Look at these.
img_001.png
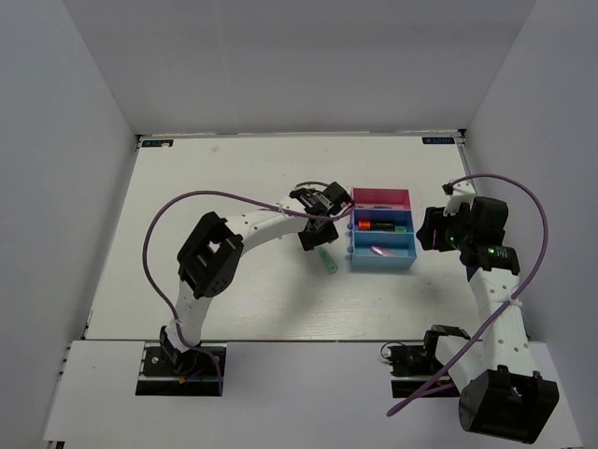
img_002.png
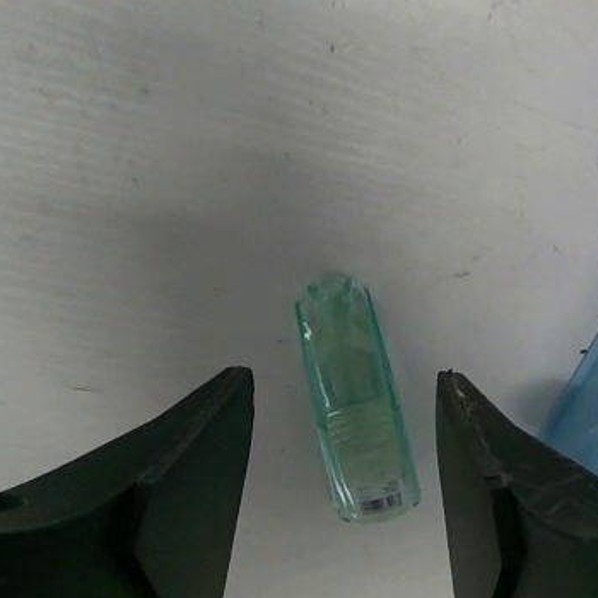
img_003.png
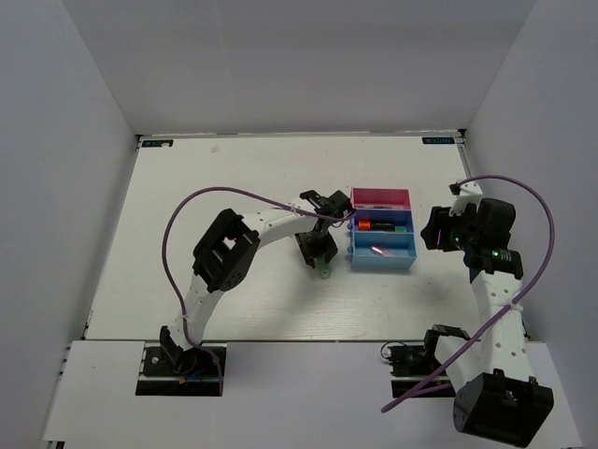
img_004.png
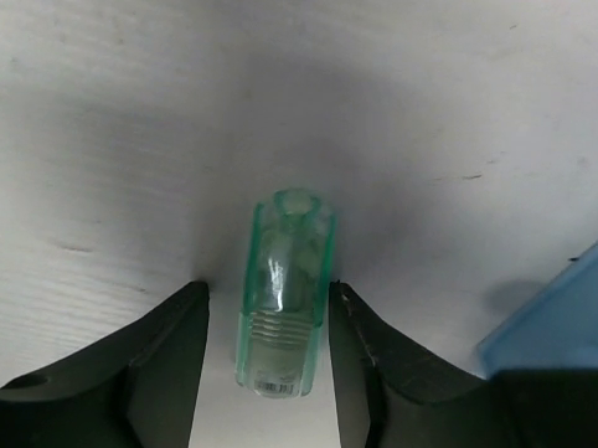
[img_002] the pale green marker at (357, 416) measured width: 2.4 centimeters.
